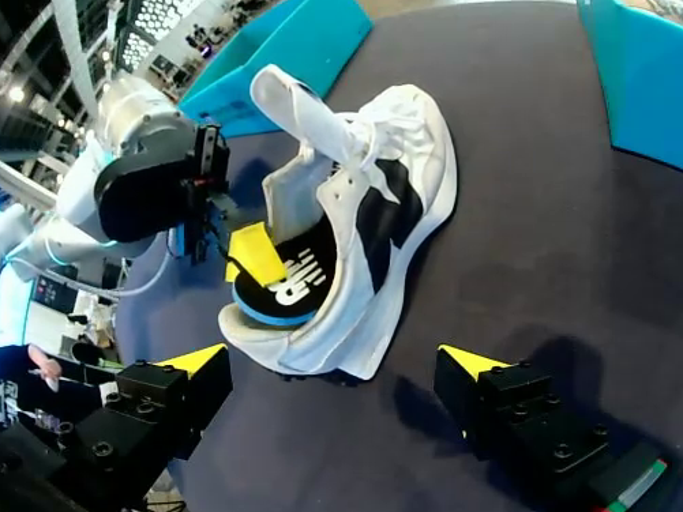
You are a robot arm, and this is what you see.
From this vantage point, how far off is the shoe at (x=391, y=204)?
Roughly 0.196 meters from the viewpoint.
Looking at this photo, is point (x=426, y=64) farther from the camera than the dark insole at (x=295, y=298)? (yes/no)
Yes
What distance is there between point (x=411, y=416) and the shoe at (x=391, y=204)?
It comes to 0.162 meters.
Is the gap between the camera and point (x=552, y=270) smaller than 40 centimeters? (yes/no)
Yes
